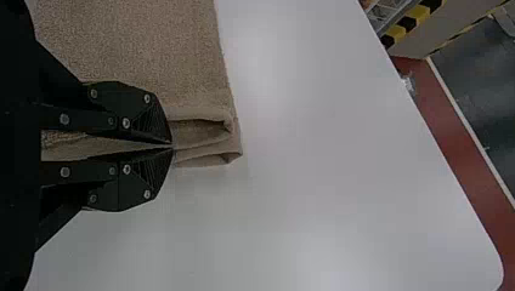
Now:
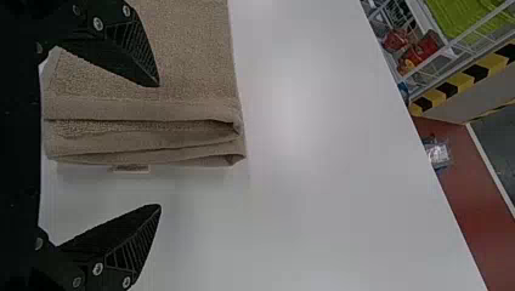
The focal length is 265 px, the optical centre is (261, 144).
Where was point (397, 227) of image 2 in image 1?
[364, 101]
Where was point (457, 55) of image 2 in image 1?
out of view
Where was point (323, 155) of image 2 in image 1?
[295, 46]
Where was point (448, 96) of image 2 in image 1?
[408, 30]
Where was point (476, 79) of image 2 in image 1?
[432, 9]
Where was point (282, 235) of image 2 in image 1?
[270, 102]
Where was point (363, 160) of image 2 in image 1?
[330, 52]
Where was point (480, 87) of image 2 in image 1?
[436, 17]
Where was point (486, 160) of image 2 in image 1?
[446, 90]
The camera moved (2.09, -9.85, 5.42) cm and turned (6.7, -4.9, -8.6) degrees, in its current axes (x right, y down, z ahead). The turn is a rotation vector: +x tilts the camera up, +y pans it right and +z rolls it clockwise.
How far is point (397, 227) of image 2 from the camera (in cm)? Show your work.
Same point in image 1: (364, 101)
Lens distortion: small
Corrected for the turn = (364, 101) rotated by (-6.7, 4.9, 8.6) degrees = (393, 149)
Disparity in y = 149 - 227 = -78 px
Pixels from centre = 149 - 144 = 5 px
Depth = (focal length · move down - pixels from centre · move ahead) / disparity = (265 · (-9.85) - 5 · 5.42) / (-78) = (-2610.25 - 27.1) / (-78) = -2637.35 / (-78) = 33.8 cm
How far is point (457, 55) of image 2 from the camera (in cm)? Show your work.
Same point in image 1: out of view, so can't triangulate
Depth ≈ 143.6 cm
